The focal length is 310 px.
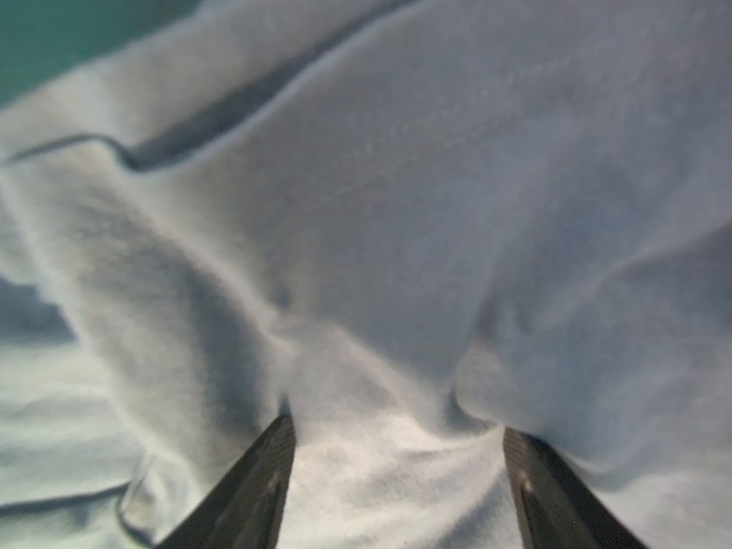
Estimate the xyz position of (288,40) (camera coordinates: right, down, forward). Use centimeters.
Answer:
(-1.5, -4.4, 6.4)

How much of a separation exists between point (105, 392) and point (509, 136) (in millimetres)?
128

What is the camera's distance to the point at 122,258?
0.081m

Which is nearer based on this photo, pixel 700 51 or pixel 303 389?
pixel 700 51

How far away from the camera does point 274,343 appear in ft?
0.294

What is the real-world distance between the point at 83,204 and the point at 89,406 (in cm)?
6.2

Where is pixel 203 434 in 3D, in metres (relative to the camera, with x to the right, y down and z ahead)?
(-0.046, 0.043, 0.097)

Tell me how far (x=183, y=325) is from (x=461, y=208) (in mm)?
77

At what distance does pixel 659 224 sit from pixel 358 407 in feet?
0.280

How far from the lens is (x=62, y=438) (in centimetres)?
10.8

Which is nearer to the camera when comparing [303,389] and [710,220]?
[710,220]

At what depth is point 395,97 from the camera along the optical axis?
6.5 centimetres

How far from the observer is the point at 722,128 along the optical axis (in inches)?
2.08

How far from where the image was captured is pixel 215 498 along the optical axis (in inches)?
2.73

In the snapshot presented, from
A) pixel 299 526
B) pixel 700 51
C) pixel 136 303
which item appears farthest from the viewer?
pixel 299 526

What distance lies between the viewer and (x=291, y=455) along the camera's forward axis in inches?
3.63

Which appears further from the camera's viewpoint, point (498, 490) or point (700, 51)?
point (498, 490)

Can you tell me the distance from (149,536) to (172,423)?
2.23 inches

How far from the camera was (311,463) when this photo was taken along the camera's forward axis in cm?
10.3

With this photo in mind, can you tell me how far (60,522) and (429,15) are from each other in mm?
181

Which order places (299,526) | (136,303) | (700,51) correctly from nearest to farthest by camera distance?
(700,51) → (136,303) → (299,526)

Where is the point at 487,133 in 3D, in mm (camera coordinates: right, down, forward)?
(26, -28, 63)

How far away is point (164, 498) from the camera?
114 mm
